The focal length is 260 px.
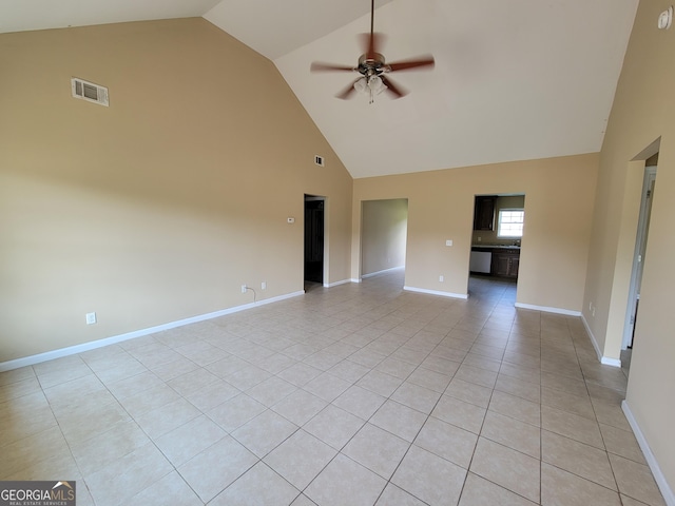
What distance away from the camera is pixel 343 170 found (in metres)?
6.39

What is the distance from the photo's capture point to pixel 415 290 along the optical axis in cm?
603

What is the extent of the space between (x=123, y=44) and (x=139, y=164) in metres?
1.28

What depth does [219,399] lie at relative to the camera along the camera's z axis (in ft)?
7.10

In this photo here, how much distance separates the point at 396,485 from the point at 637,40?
428 centimetres

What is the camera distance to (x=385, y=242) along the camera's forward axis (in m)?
8.25

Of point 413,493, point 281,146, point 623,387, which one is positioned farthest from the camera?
point 281,146

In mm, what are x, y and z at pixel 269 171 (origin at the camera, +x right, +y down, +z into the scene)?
(-1208, -1452, 4676)

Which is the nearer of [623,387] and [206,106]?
[623,387]

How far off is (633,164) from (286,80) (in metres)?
4.94

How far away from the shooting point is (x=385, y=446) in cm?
171

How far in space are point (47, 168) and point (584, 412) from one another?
5243 mm

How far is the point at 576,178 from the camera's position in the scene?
4266 millimetres

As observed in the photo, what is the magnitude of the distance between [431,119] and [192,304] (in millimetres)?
4742

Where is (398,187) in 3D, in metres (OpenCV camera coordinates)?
(1.40, -1.52, 6.07)

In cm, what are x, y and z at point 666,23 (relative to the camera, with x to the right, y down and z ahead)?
(228, -159, 183)

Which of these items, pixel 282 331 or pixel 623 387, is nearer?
pixel 623 387

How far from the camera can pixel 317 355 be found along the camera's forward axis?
2.91 m

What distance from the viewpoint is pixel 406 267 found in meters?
6.10

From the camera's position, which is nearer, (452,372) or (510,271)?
(452,372)

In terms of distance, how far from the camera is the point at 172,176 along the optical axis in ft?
11.4

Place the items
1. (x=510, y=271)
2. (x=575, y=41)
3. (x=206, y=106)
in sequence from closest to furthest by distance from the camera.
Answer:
(x=575, y=41) < (x=206, y=106) < (x=510, y=271)

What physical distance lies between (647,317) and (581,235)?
3.13 metres
